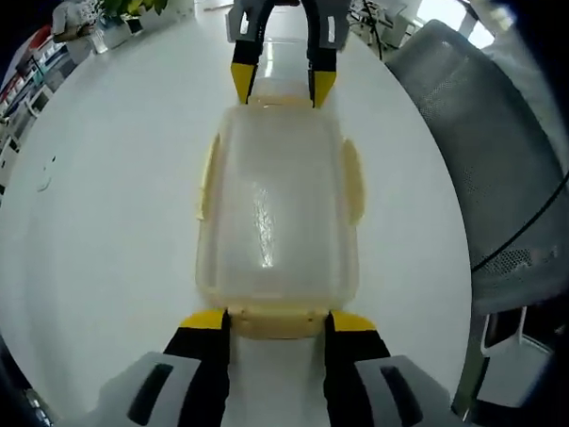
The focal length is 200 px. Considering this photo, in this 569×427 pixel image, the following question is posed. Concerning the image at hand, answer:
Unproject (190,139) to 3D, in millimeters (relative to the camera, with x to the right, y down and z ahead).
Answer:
(-89, -72, 166)

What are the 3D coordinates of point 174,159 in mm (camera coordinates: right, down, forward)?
(-99, -50, 157)

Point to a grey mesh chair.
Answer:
(489,175)

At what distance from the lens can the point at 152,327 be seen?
0.359 feet

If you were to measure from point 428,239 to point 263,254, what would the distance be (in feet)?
0.490

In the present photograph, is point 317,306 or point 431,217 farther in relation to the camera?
point 431,217

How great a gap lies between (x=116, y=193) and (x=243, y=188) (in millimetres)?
134

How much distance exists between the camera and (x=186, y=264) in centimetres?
12.9

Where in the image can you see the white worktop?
(103, 221)

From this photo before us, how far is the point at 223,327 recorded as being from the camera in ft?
0.275

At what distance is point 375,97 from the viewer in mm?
210

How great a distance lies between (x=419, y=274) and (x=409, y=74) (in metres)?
0.335

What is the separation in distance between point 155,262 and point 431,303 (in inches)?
9.33

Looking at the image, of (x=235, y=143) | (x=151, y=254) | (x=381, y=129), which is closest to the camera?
(x=151, y=254)

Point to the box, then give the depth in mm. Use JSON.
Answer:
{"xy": [279, 212], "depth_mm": 137}

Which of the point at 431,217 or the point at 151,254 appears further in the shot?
the point at 431,217

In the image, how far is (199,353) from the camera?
6.0 centimetres

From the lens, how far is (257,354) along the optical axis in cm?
11.2

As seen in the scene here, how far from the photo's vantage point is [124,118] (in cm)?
17.7

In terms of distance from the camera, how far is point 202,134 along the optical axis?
6.61 inches
